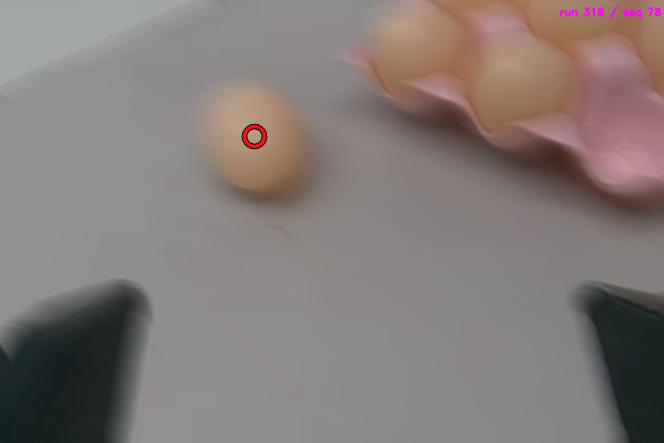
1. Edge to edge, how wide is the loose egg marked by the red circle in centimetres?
Looks like 3.9 cm.
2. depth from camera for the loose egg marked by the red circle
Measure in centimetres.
The loose egg marked by the red circle sits about 24.9 cm away.
